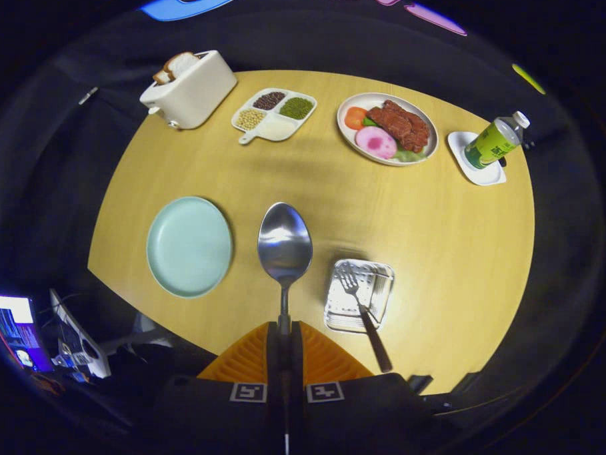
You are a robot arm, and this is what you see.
<question>Point to the round wooden table, then give the depth in meters.</question>
<answer>(441,257), 0.310 metres</answer>
<question>Give a pixel on the pale green plate, and its distance along the optical axis in meters.</question>
<answer>(189,246), 0.382 metres</answer>
<question>please estimate depth for the spot at pixel (203,172)</question>
<answer>0.421 metres</answer>
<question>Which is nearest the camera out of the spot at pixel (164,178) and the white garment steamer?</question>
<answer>can't see any white garment steamer</answer>
